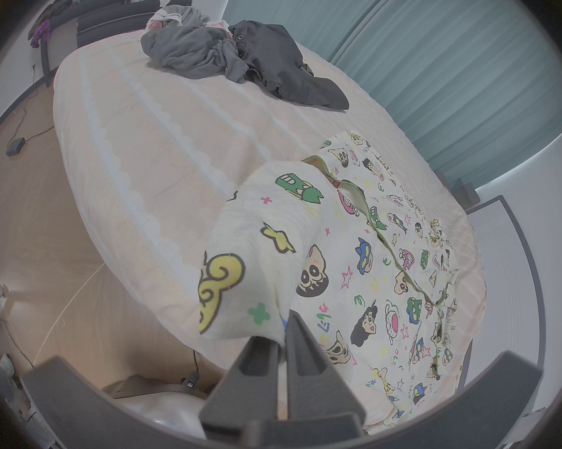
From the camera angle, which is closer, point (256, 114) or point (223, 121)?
point (223, 121)

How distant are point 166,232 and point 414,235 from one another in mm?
424

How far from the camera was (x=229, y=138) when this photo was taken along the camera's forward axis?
0.181 metres

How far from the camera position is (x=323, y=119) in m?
0.314

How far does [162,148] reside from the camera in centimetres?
13.9

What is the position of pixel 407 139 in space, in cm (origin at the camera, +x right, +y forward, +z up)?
(83.4, 83.4, 57.3)

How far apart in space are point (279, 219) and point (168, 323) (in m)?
0.140

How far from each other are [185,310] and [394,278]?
0.894ft

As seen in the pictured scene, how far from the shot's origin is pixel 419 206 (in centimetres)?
40.1

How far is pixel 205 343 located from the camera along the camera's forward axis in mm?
115

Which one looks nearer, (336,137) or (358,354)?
(358,354)

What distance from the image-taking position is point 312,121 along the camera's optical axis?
287mm

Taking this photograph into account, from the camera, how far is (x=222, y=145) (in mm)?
173

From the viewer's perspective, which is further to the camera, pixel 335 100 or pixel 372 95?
pixel 372 95

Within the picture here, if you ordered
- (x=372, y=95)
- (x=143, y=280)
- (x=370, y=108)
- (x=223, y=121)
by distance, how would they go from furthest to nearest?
(x=372, y=95)
(x=370, y=108)
(x=223, y=121)
(x=143, y=280)

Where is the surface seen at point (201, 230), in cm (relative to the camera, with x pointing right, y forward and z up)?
(-6.8, 13.0, -0.5)

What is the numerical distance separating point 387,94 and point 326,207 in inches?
63.55

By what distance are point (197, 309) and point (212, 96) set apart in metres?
0.286

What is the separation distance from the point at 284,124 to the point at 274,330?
27.8 centimetres

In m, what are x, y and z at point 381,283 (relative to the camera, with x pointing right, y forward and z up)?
(0.136, 0.192, -0.079)

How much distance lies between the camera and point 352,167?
0.887 feet

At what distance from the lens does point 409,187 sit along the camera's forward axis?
41.2cm

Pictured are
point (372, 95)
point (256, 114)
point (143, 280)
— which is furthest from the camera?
point (372, 95)
